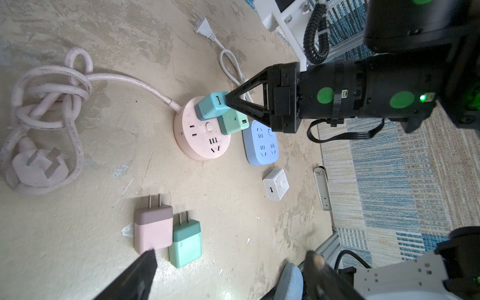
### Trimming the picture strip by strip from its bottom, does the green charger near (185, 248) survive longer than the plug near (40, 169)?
no

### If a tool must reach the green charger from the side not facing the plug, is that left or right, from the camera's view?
right

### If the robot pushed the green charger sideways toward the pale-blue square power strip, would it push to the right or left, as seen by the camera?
right

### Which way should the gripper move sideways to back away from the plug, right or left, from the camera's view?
right

